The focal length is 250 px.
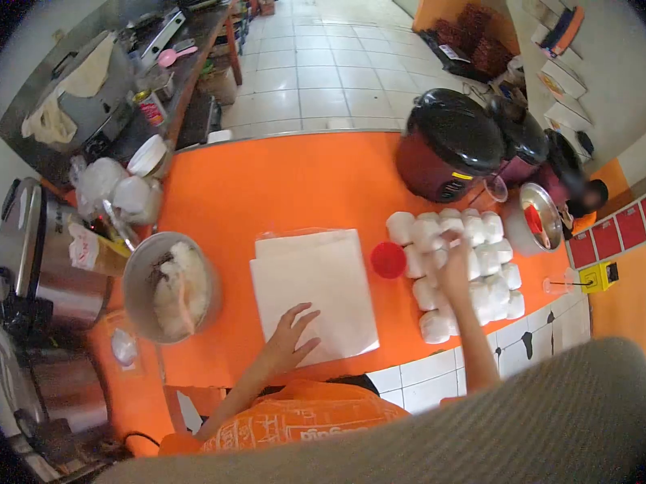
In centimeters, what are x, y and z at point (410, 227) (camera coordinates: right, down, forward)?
(21.5, -3.5, 58.3)

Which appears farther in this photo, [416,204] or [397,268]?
[416,204]

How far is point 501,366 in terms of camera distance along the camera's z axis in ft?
4.258

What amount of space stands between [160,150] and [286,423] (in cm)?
69.6

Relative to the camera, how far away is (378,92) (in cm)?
181.7

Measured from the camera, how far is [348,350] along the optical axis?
53.3 cm

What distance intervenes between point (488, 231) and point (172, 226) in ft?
2.824

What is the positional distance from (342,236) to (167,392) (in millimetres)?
636

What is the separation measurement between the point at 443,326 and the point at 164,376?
714 millimetres

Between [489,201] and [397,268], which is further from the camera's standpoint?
[489,201]

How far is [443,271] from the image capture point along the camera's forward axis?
0.415 metres

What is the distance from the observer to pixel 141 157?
53.5cm

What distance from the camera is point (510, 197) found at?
2.029ft

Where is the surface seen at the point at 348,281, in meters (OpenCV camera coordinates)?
(0.059, 0.092, 0.575)

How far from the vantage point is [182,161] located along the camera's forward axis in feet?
2.007

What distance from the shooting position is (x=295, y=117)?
179.5 centimetres

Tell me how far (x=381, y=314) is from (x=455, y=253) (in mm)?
233

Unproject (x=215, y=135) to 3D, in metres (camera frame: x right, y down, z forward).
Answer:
(-0.345, -0.339, 0.690)

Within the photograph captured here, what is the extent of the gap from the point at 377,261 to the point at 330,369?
10.71 inches

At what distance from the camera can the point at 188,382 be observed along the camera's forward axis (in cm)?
47.4
